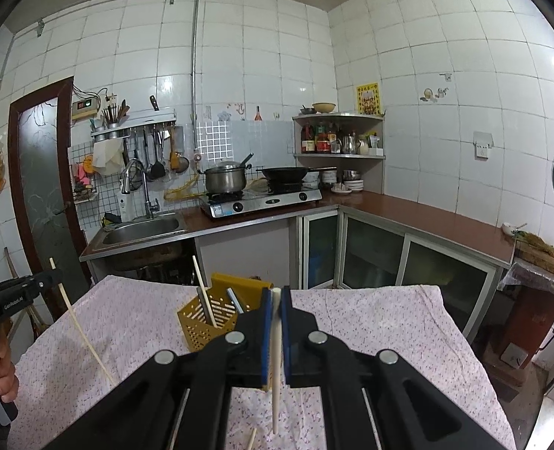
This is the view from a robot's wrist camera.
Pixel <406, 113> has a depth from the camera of 138 centimeters.
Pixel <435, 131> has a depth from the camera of 121 centimeters.
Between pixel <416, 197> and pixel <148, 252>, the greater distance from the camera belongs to pixel <416, 197>.
